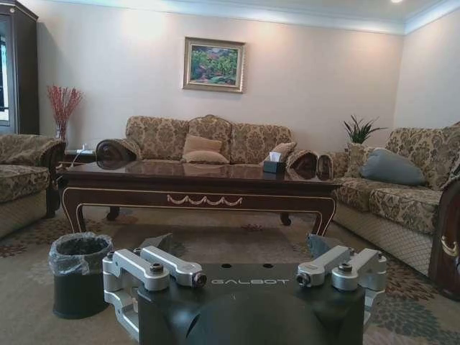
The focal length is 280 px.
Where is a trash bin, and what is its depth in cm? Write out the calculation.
Position in the image: (80, 273)
Edges: (80, 233), (80, 318)
Span in pixels = 318 - 233 = 85 px
True span ~ 35.5 cm
Depth = focal length * true span / span in pixels = 280 * 35.5 / 85 = 116.9 cm
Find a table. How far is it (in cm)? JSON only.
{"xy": [202, 180], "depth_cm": 166.9}
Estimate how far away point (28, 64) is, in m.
3.259
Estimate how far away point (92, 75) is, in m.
3.535
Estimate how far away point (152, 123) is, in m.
3.396
